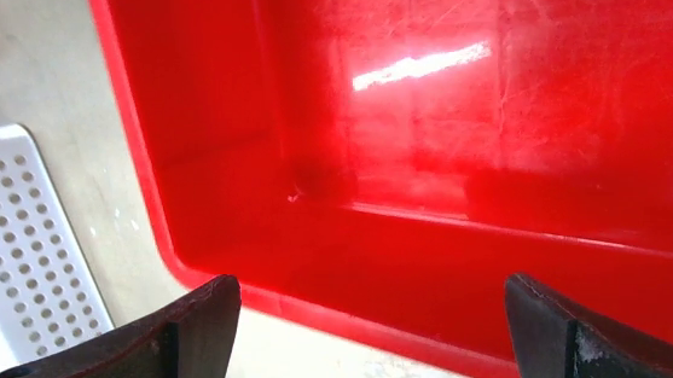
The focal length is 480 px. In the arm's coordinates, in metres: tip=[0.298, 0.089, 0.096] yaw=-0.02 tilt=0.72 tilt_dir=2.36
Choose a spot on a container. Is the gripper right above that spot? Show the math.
Container: at (464, 117)
Spot straight below the gripper: (468, 206)
Gap right in the picture ~ -0.005 m
Gap up in the picture ~ 0.038 m
Picture right, in the arm's axes = (cos(yaw), sin(yaw)) = (cos(-0.02), sin(-0.02)) = (1.000, -0.020)
Picture up, in the arm's axes = (-sin(yaw), cos(yaw)) = (0.020, 1.000)
Move = gap right * picture right + gap up * picture up = -0.005 * (1.000, -0.020) + 0.038 * (0.020, 1.000) = (-0.004, 0.038) m
New position = tip + move = (0.298, 0.089) + (-0.004, 0.038) = (0.294, 0.127) m
Length of the move = sqrt((-0.004)**2 + 0.038**2) = 0.038 m
Lined up (within 0.02 m)? 0.038 >= 0.02, so no
